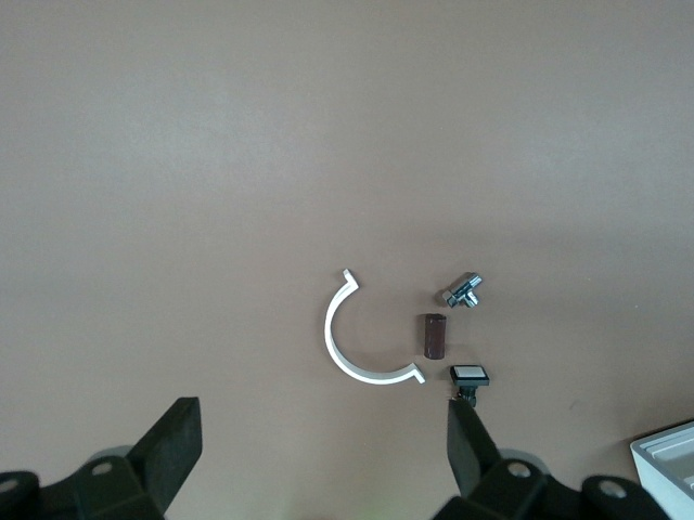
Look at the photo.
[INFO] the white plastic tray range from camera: 24.8 inches
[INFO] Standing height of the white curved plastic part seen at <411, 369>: 0.8 inches
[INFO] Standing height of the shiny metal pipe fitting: 0.7 inches
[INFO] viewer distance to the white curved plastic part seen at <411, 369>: 24.3 inches
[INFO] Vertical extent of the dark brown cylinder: 0.8 inches
